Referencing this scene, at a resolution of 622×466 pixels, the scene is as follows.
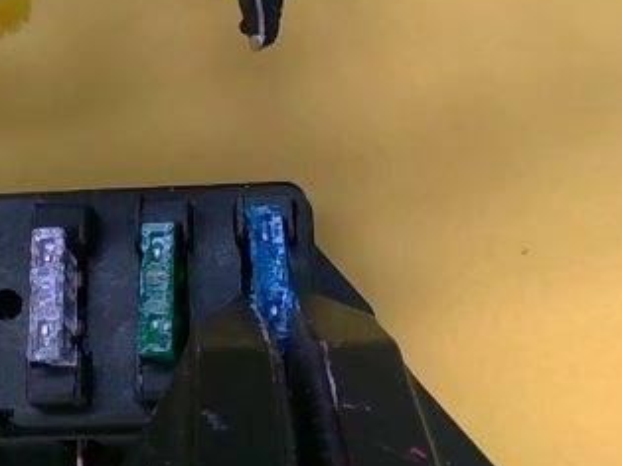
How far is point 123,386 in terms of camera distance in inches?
4.14

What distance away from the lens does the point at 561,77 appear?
15.7 cm

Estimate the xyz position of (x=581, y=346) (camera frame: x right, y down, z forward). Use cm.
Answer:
(4.6, 2.0, 13.9)

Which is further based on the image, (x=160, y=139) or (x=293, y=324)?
(x=160, y=139)

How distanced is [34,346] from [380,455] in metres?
0.054

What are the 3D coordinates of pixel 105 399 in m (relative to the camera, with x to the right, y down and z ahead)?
(-0.028, 0.023, 0.104)

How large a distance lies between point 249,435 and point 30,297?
50 millimetres

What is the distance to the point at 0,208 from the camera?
113 mm

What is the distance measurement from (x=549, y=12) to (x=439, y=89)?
29mm

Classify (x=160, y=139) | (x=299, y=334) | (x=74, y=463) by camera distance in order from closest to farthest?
(x=299, y=334) → (x=74, y=463) → (x=160, y=139)

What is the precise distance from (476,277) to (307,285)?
4.5 centimetres

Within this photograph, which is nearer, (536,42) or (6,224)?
(6,224)

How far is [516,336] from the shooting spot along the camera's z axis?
13.9 cm

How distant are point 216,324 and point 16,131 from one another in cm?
7.9

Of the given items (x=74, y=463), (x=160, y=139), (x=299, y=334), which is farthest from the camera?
(x=160, y=139)

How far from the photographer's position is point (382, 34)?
0.513 feet

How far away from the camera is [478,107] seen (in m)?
0.153

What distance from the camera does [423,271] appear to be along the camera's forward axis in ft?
0.463

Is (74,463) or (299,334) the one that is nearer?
(299,334)

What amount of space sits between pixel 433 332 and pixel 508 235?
0.075 ft

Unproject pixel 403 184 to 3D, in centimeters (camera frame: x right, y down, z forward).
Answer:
(1.7, -0.9, 14.6)

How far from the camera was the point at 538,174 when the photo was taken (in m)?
0.150

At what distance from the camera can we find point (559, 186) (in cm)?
14.9
